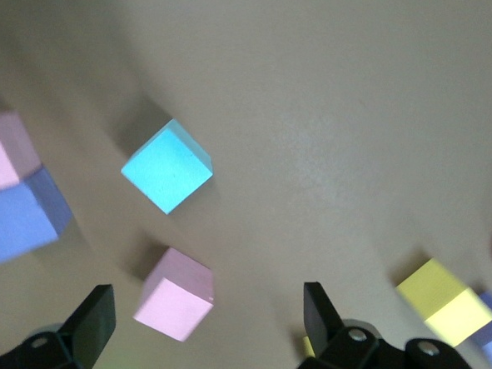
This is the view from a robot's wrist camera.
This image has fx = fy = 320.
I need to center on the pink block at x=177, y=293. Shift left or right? Left
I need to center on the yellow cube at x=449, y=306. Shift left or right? Right
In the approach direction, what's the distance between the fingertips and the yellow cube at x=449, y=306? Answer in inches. 7.3 inches
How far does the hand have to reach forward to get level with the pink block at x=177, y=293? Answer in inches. 6.1 inches
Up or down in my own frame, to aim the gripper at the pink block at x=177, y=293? Down
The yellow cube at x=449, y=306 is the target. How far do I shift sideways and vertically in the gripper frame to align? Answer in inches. 10.3 inches to the right, 4.7 inches down
